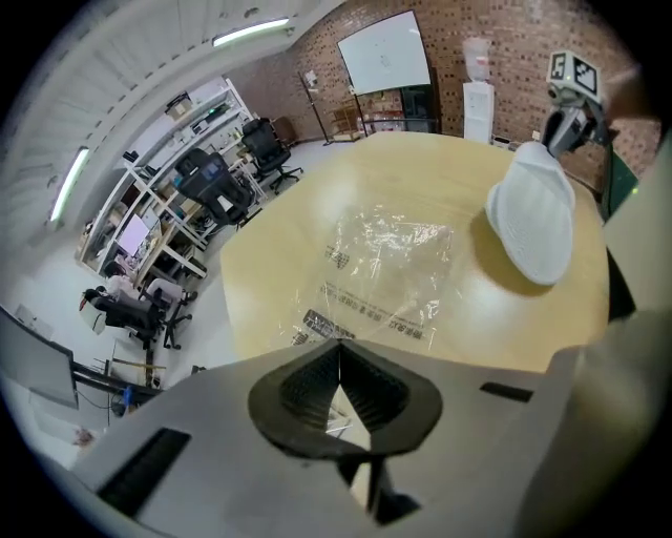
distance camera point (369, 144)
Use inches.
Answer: 14.8 in or so.
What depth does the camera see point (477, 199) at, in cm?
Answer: About 16.6 cm.
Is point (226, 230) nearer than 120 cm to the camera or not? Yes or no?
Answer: No.
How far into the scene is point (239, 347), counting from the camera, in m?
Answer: Depth: 0.169 m.
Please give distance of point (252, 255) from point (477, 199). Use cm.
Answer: The distance is about 36.8 cm.
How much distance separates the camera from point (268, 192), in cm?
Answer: 238.7 cm from the camera.
